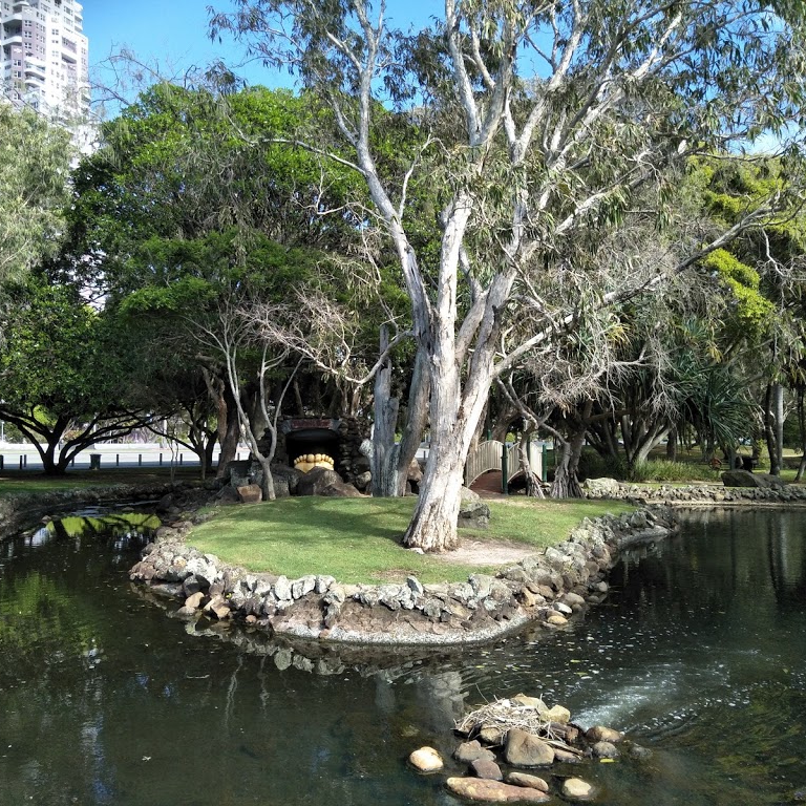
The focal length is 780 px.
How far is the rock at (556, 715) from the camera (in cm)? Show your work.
Endpoints: (541, 711), (570, 716)
Actual size ≈ 28.8 cm
Size in the image = √((570 − 541)² + (716 − 711)²) = 29 px
Distance from the camera = focal length × actual size ÷ size in the image = 780 × 28.8 ÷ 29 = 774.6 cm
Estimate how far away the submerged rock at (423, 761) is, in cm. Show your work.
Endpoints: (408, 759), (442, 759)
Actual size ≈ 30.1 cm
Size in the image = 442 − 408 = 34 px
Distance from the camera = focal length × actual size ÷ size in the image = 780 × 30.1 ÷ 34 = 690.5 cm
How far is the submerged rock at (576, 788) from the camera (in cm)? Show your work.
Endpoints: (561, 786), (595, 791)
Actual size ≈ 28.5 cm
Size in the image = √((595 − 561)² + (791 − 786)²) = 34 px
Distance from the camera = focal length × actual size ÷ size in the image = 780 × 28.5 ÷ 34 = 653.8 cm
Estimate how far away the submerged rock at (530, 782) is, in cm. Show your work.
Endpoints: (506, 775), (548, 786)
Actual size ≈ 36.2 cm
Size in the image = √((548 − 506)² + (786 − 775)²) = 43 px
Distance from the camera = focal length × actual size ÷ size in the image = 780 × 36.2 ÷ 43 = 656.7 cm
